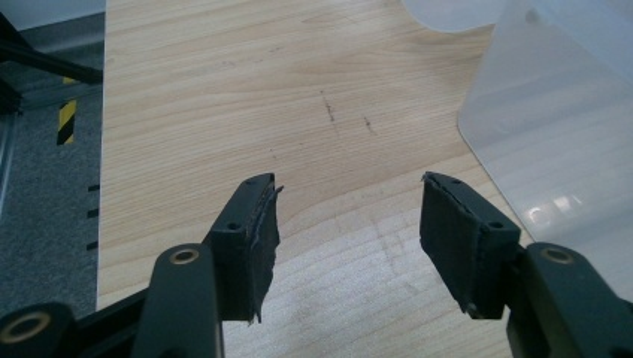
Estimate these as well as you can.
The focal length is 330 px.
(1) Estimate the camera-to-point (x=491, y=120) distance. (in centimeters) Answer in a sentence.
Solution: Along the camera's viewing axis, point (x=491, y=120) is 17.2 cm out.
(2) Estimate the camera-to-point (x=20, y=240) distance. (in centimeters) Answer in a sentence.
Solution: Along the camera's viewing axis, point (x=20, y=240) is 82.4 cm out.
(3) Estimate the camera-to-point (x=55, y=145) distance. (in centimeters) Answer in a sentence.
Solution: Along the camera's viewing axis, point (x=55, y=145) is 97.4 cm out.
